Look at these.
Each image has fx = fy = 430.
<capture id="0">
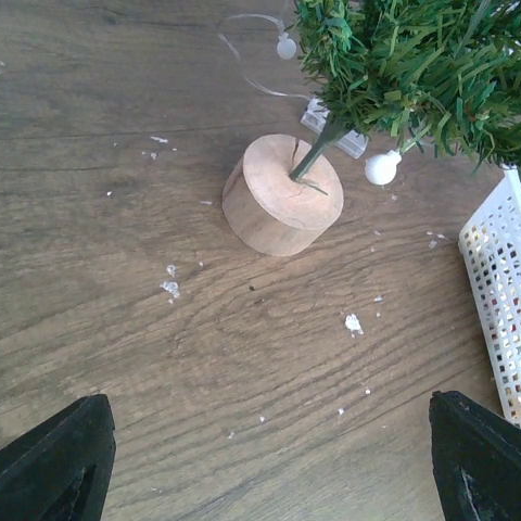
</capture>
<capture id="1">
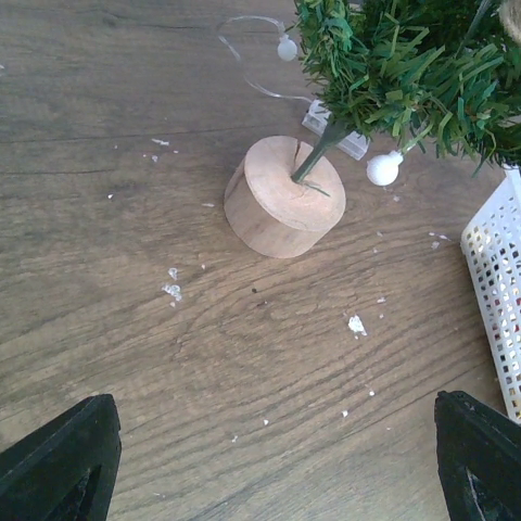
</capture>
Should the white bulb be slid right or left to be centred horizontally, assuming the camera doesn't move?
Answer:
left
